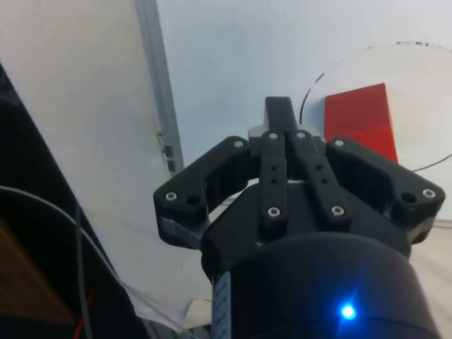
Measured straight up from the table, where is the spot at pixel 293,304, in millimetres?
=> About 255 mm.
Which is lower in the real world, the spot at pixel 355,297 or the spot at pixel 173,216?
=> The spot at pixel 173,216.
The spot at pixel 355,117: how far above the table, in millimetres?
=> About 43 mm.
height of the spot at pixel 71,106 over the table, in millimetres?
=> About 0 mm.
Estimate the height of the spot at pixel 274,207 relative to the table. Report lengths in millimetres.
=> About 218 mm.
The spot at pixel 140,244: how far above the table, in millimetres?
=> About 0 mm.
